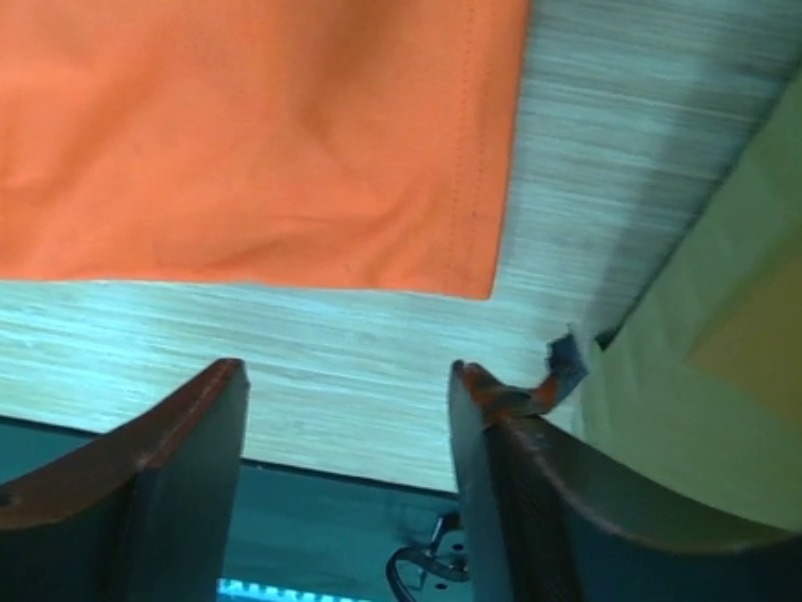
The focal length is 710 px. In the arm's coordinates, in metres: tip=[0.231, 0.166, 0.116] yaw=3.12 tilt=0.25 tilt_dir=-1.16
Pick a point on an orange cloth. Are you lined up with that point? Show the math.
Orange cloth: at (60, 64)
Where the gripper would land: (383, 152)
Offset right in the image ≈ -0.102 m
Offset up in the image ≈ 0.025 m
Image right, in the arm's axes = (cos(yaw), sin(yaw)) = (cos(3.12), sin(3.12)) = (-1.000, 0.022)
Image up, in the arm's axes = (-sin(yaw), cos(yaw)) = (-0.022, -1.000)
Move = offset right × image right + offset up × image up = -0.102 × (-1.000, 0.022) + 0.025 × (-0.022, -1.000) = (0.101, -0.027) m
New position = tip + move = (0.231, 0.166) + (0.101, -0.027) = (0.332, 0.139) m
Length of the move = √(0.101² + (-0.027)²) = 0.105 m
Lined up (within 0.02 m)? 0.105 ≥ 0.02, so no
